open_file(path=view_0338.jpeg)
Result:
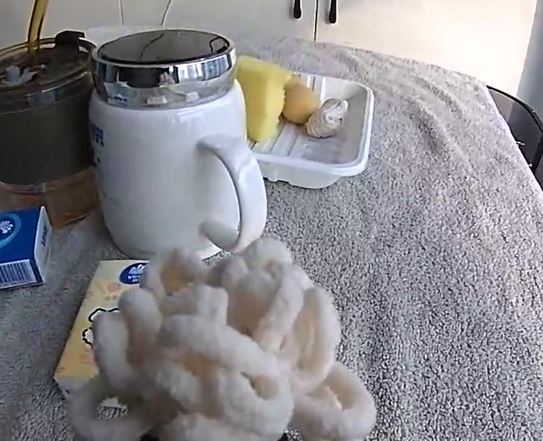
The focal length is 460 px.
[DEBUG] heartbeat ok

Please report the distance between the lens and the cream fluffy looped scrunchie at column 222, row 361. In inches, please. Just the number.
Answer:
3.0
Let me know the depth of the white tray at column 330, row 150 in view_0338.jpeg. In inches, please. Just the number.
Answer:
15.2
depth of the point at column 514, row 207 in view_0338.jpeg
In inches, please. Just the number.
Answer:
13.9
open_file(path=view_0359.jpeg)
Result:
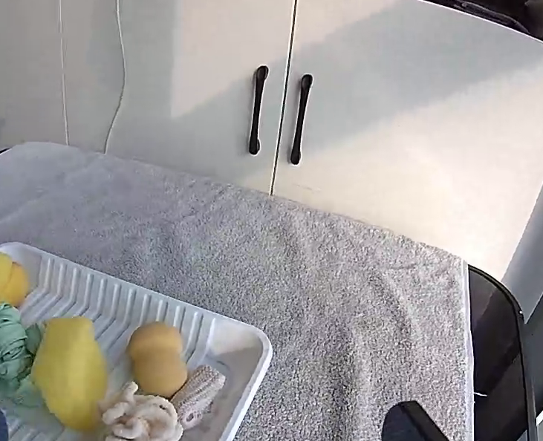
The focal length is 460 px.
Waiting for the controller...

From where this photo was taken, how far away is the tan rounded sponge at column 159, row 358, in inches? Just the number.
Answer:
11.6
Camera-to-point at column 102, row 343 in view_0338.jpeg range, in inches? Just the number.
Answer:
3.1
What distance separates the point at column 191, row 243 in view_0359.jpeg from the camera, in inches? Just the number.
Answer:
18.9
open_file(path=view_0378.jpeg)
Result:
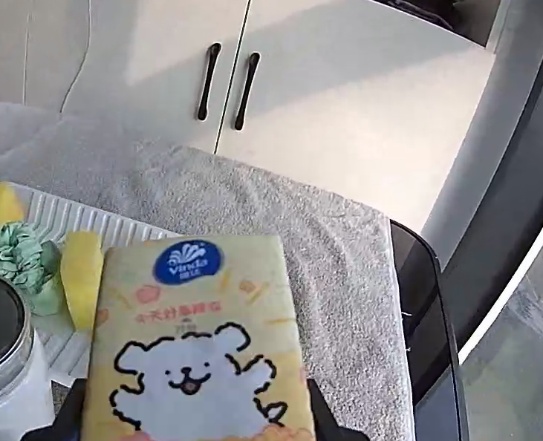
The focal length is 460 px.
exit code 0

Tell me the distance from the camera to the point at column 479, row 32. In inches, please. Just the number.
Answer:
25.9
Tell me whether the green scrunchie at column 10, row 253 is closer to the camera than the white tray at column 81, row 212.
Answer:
yep
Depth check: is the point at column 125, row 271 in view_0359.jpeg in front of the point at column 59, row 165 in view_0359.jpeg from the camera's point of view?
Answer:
yep
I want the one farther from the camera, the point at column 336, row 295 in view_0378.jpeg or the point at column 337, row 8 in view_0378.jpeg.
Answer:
point at column 337, row 8 in view_0378.jpeg
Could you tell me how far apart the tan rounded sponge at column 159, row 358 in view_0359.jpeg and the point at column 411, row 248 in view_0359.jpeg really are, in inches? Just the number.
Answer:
13.9
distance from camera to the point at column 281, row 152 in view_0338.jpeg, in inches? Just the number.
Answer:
14.9
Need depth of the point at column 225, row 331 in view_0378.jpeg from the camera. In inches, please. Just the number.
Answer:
4.1
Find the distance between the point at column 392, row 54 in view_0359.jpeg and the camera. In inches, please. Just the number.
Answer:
21.7
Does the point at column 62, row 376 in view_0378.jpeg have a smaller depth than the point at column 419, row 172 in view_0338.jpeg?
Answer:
yep
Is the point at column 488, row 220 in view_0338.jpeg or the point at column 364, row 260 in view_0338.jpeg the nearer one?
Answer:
point at column 364, row 260 in view_0338.jpeg
